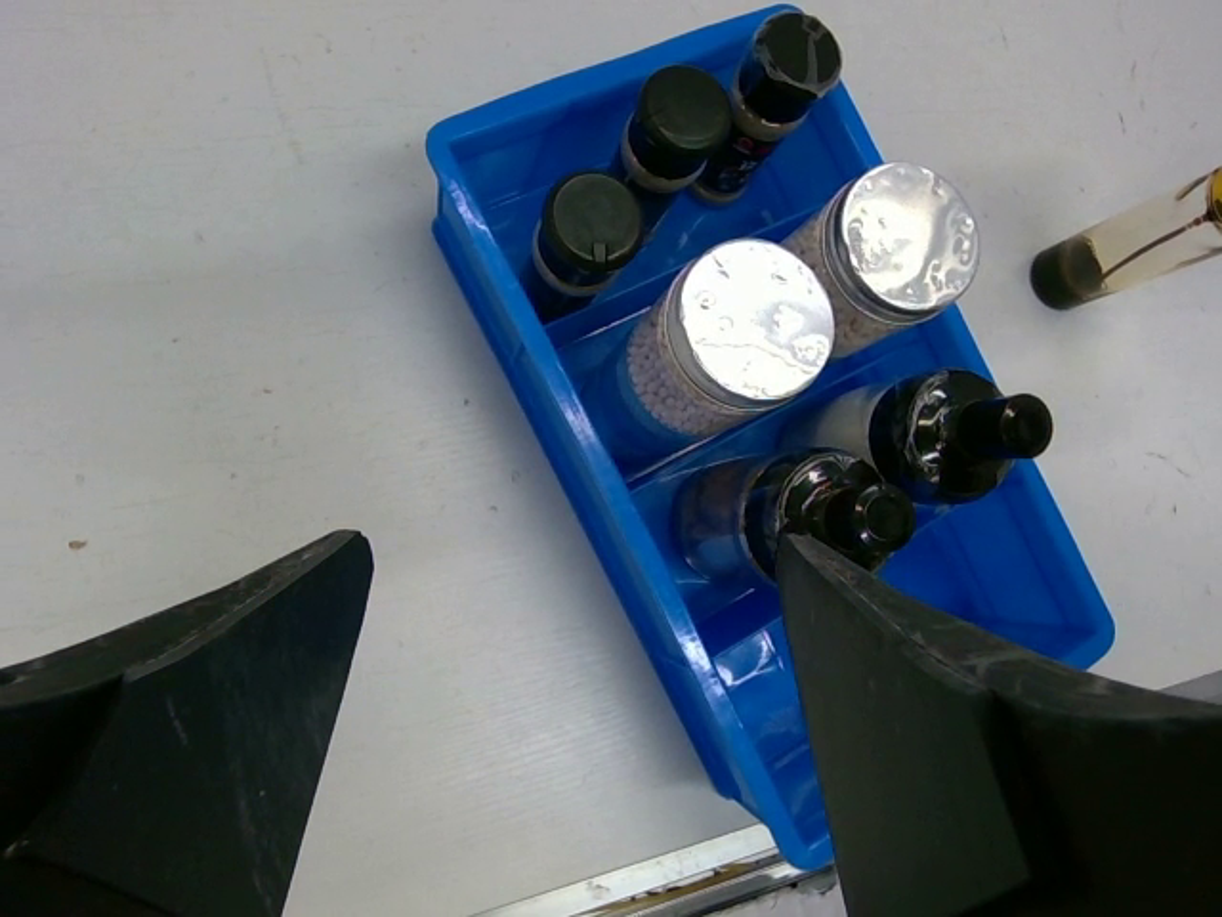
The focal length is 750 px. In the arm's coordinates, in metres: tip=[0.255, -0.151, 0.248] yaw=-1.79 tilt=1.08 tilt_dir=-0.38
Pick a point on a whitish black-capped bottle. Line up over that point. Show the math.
Whitish black-capped bottle: at (791, 65)
Going straight down, the gripper lands at: (462, 576)
Gap right in the picture ≈ 0.120 m
Gap up in the picture ≈ 0.213 m
Picture right, in the arm's axes = (cos(yaw), sin(yaw)) = (cos(-1.79), sin(-1.79)) = (-0.217, -0.976)
Picture up, in the arm's axes = (-sin(yaw), cos(yaw)) = (0.976, -0.217)
Move = gap right × picture right + gap up × picture up = 0.120 × (-0.217, -0.976) + 0.213 × (0.976, -0.217) = (0.182, -0.163) m
New position = tip + move = (0.255, -0.151) + (0.182, -0.163) = (0.437, -0.314) m
Distance to move = √(0.182² + (-0.163)²) = 0.244 m
Lined up before moving (within 0.02 m)? 0.244 ≥ 0.02, so no
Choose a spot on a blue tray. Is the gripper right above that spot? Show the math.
Blue tray: at (999, 562)
Going straight down, the gripper lands at: (462, 576)
Gap right in the picture ≈ 0.273 m
Gap up in the picture ≈ 0.007 m
Picture right, in the arm's axes = (cos(yaw), sin(yaw)) = (cos(-1.79), sin(-1.79)) = (-0.217, -0.976)
Picture up, in the arm's axes = (-sin(yaw), cos(yaw)) = (0.976, -0.217)
Move = gap right × picture right + gap up × picture up = 0.273 × (-0.217, -0.976) + 0.007 × (0.976, -0.217) = (-0.052, -0.268) m
New position = tip + move = (0.255, -0.151) + (-0.052, -0.268) = (0.203, -0.419) m
Distance to move = √((-0.052)² + (-0.268)²) = 0.273 m
Lined up (within 0.02 m)? 0.273 ≥ 0.02, so no
